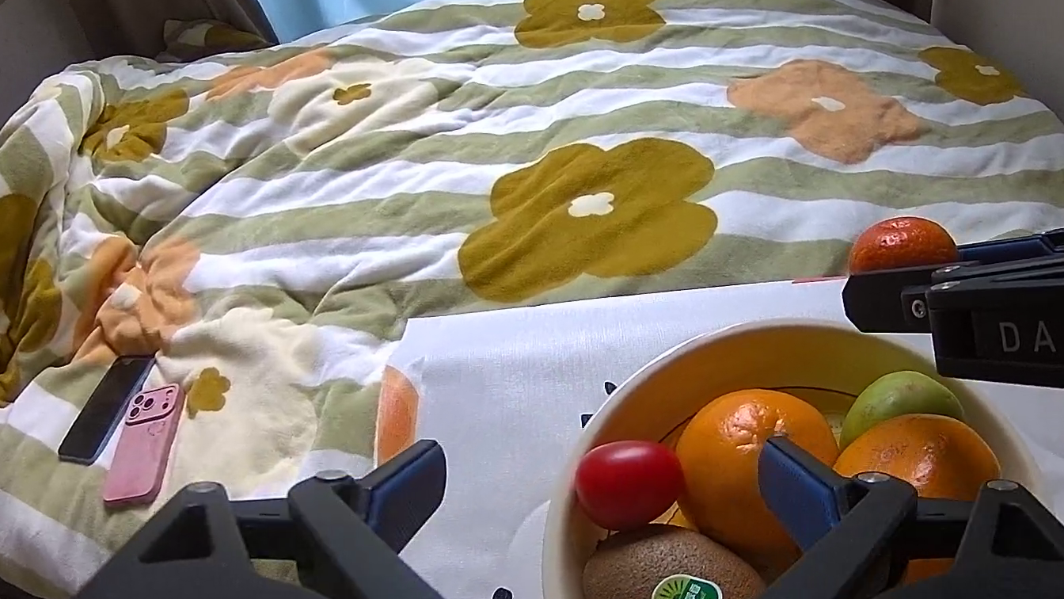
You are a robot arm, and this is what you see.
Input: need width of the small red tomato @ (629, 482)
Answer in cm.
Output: It measures about 3.6 cm.
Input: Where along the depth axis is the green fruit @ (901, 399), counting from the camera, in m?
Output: I'd estimate 0.198 m.
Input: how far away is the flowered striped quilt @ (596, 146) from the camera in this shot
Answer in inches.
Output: About 27.4 in.
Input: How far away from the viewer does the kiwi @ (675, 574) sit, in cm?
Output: Close to 17.0 cm.
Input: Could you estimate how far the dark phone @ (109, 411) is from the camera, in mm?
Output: Its depth is about 468 mm.
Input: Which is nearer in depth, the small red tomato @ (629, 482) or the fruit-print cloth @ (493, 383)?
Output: I'd say the small red tomato.
